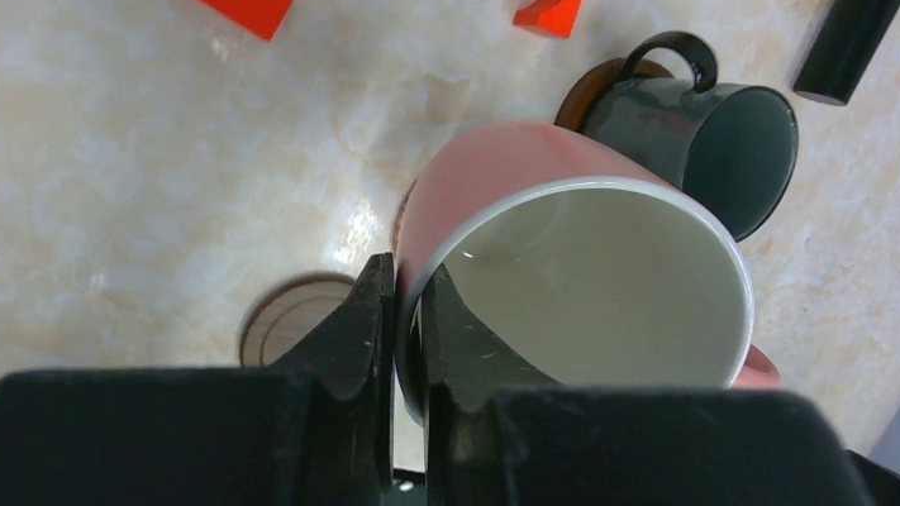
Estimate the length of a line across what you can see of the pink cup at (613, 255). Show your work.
Actual size ≈ 7.8 cm
Endpoints: (397, 259), (739, 253)
Size in pixels = √((739 − 397)² + (259 − 253)²) = 342 px
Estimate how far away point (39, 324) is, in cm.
27.2
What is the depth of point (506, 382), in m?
0.072
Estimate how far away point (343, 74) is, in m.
0.292
